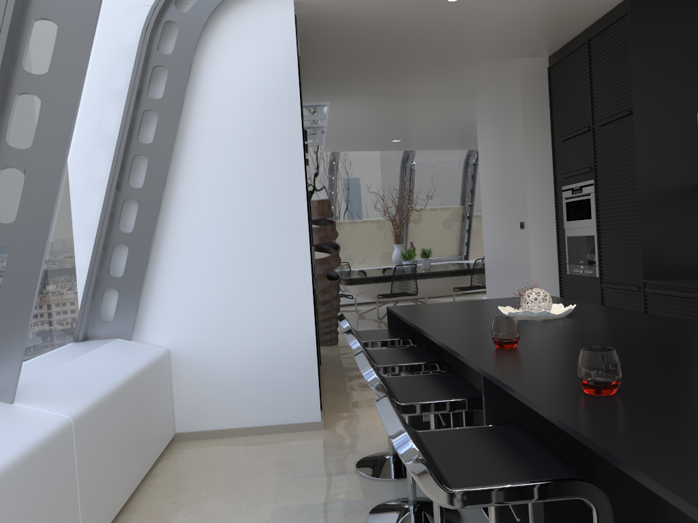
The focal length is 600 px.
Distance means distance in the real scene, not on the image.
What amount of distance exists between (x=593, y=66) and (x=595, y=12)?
1.42ft

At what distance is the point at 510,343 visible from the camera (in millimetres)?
2055

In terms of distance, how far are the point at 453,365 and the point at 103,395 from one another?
1.85m

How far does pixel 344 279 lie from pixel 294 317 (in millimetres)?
4581

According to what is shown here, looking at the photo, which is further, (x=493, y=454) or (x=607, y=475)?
(x=607, y=475)

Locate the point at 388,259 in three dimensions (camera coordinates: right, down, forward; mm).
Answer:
(852, -51, 12917)

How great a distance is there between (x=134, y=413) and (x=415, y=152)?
965 cm

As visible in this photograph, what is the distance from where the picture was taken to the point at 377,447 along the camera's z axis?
3.68 metres

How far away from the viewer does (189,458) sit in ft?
12.1

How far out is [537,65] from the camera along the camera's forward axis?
5728 mm

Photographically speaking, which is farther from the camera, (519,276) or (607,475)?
(519,276)

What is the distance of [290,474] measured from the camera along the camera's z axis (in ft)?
10.9

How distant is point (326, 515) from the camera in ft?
9.18

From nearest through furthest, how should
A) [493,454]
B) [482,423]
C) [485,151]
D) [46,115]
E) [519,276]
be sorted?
[493,454]
[46,115]
[482,423]
[519,276]
[485,151]

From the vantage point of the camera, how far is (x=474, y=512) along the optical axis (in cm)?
274

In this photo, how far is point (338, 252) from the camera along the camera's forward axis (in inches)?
295

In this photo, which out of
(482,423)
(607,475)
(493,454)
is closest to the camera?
(493,454)

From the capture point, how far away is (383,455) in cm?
338

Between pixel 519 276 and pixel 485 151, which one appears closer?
pixel 519 276

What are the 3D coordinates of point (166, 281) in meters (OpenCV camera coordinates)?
(-1.22, 0.13, 4.03)

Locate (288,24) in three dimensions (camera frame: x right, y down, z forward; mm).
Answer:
(-403, -1584, 4041)

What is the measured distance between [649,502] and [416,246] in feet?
37.9

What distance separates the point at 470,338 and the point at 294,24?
2.68m
